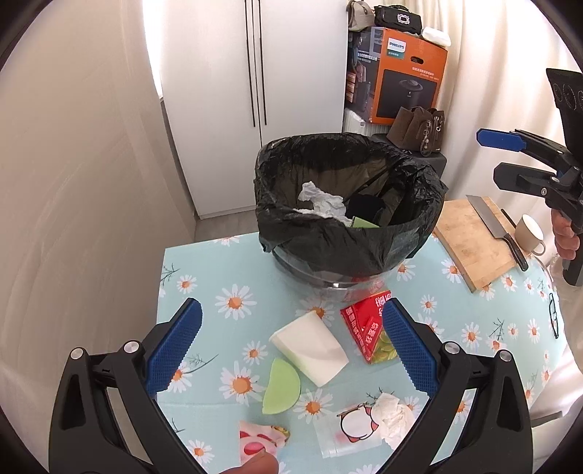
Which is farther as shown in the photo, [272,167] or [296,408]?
[272,167]

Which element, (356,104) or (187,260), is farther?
(356,104)

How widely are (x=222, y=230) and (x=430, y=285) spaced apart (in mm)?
1333

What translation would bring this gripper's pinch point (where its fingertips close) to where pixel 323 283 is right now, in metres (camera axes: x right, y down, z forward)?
(0.043, 0.026, 0.163)

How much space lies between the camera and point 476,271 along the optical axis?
1.148 feet

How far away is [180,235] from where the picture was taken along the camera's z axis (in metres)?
1.042

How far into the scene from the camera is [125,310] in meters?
0.478

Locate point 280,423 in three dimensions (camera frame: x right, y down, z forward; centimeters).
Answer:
(-1.3, 24.9, 22.3)

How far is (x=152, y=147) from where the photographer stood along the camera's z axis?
0.787m

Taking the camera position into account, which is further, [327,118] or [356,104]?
[327,118]

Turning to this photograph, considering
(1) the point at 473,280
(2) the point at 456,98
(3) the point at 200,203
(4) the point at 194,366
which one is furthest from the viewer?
(3) the point at 200,203

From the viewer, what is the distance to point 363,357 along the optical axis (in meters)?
0.285

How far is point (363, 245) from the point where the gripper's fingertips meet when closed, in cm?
11.1

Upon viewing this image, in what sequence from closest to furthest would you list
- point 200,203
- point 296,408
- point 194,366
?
1. point 296,408
2. point 194,366
3. point 200,203

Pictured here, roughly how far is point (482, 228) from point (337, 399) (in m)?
0.537

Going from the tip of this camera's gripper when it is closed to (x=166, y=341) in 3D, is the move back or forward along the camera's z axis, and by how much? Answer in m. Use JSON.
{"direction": "back", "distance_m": 0.058}

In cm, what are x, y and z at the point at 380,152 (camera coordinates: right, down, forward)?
(15.3, -14.5, 34.2)

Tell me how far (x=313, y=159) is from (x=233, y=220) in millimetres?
1236

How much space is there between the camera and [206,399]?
0.241 meters

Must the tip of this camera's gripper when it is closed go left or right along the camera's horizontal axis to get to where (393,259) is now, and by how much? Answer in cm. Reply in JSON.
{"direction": "right", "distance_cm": 11.9}

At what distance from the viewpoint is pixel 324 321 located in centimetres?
32.8

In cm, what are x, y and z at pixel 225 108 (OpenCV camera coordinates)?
(-34.6, -67.9, 101.3)

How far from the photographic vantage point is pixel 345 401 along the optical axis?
24.2cm

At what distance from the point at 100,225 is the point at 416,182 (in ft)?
2.246

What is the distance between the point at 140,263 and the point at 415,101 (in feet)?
4.710

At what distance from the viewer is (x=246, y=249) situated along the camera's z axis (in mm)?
422

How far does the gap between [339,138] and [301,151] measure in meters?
0.071
